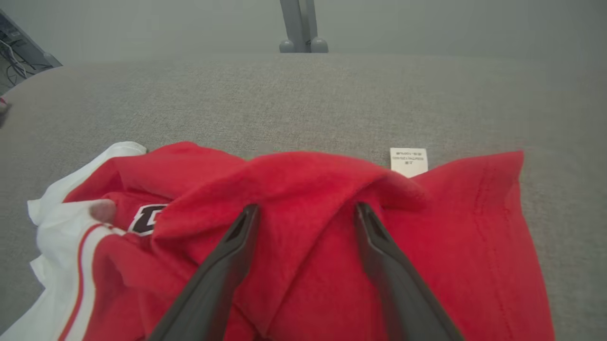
Which one's nearer, the surface at (96, 227) or the surface at (545, 138)?
Answer:
surface at (96, 227)
I need the actual distance from the surface at (390, 80) to the surface at (540, 149), not the on-screen one. Use metres.
Answer:
0.140
What's the distance between the surface at (96, 227) and the surface at (184, 20) (metres)?
Answer:
0.668
camera to the surface at (540, 149) distance pls
Use metres.
Answer:
0.171
